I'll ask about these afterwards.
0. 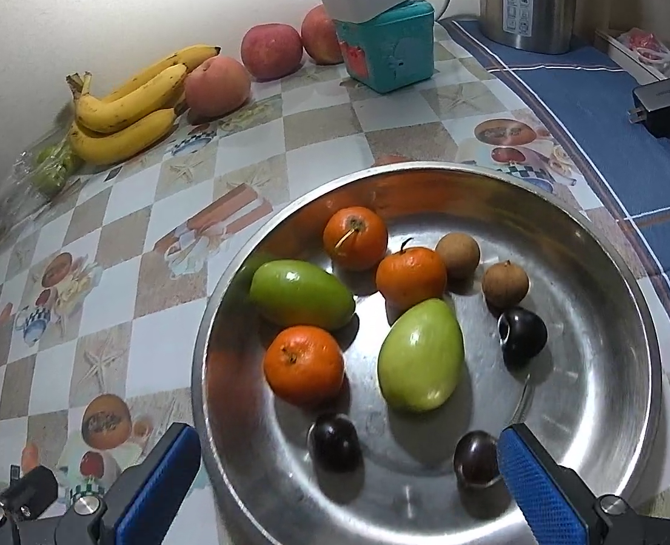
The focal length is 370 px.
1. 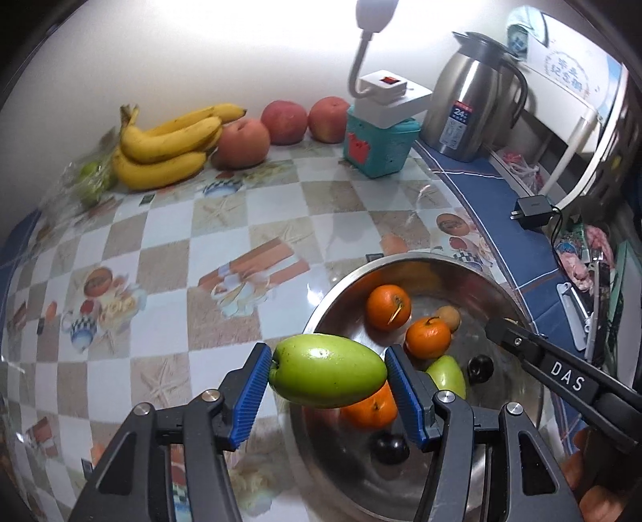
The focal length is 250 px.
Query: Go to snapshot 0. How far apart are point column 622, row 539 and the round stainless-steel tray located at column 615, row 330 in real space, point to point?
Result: My estimate is 5.6 inches.
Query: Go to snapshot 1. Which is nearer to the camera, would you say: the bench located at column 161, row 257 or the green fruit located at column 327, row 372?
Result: The green fruit, by the look of it.
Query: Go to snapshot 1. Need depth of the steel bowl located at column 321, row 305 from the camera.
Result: 7.0 inches from the camera.
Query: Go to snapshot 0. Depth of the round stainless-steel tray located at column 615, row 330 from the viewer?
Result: 6.0 inches from the camera.
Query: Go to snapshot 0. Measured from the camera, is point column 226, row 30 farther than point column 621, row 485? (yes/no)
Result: yes
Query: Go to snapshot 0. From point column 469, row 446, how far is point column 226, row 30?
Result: I'd say 20.8 inches.
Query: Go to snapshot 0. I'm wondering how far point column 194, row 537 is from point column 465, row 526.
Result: Roughly 5.7 inches in a straight line.
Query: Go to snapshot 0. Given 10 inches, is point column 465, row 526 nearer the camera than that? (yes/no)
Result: yes
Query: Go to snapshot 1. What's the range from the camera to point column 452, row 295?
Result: Maybe 8.7 inches.
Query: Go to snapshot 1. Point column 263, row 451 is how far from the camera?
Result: Point column 263, row 451 sits about 5.9 inches away.
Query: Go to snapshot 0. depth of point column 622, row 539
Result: It's about 1.7 inches away.
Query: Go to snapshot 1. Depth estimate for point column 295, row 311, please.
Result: Its depth is about 8.2 inches.
